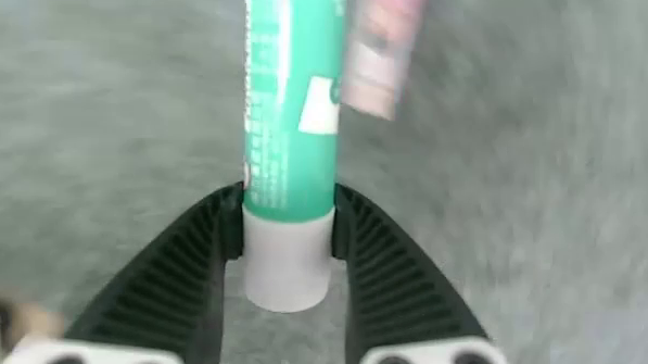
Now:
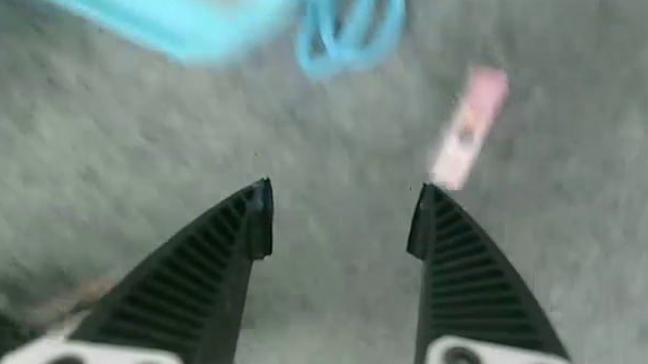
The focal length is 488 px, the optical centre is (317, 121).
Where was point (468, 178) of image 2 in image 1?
[392, 102]
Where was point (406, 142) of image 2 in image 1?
hidden
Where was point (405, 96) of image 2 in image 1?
hidden
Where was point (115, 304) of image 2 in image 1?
on the gripper
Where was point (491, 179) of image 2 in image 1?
[418, 102]
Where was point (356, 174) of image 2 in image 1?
hidden
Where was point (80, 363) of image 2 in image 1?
on the gripper
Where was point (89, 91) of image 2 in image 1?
out of view
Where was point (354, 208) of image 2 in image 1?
hidden
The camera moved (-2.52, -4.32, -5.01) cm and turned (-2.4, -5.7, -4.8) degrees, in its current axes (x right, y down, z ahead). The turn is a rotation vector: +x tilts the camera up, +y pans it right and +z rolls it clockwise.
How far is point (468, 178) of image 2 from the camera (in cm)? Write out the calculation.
In image 1: (392, 102)
Lens distortion: small
With the camera's turn undone = (392, 102) rotated by (2.4, 5.7, 4.8) degrees = (445, 89)
Shift in y = 89 - 178 = -89 px
Pixels from centre = 89 - 121 = -32 px
Depth = (focal length * move down - pixels from centre * move ahead) / shift = (488 * (-4.32) - (-32) * (-5.01)) / (-89) = (-2108.16 - 160.32) / (-89) = -2268.48 / (-89) = 25.5 cm
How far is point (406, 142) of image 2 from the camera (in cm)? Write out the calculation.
In image 1: hidden, so can't triangulate
Depth ~ 25.0 cm
